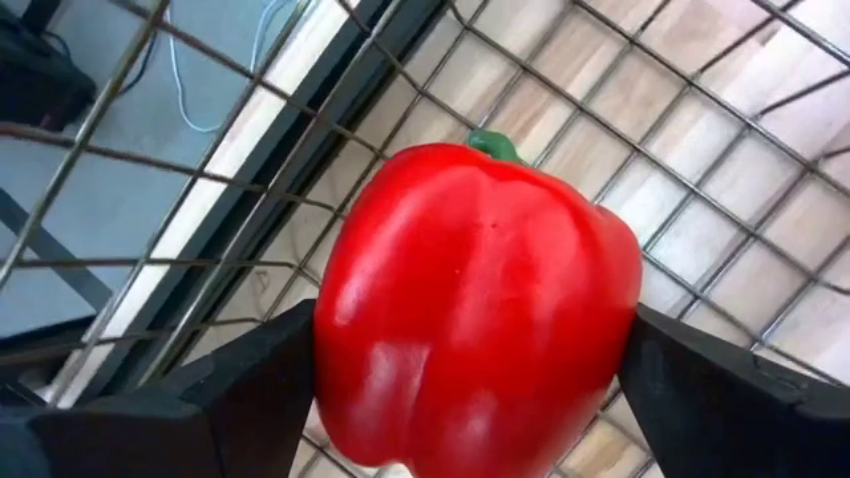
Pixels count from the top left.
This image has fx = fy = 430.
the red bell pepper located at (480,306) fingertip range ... 3 centimetres
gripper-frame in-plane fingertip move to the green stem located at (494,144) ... 1 centimetre to the right, 4 centimetres up
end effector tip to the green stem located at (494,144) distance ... 5 centimetres
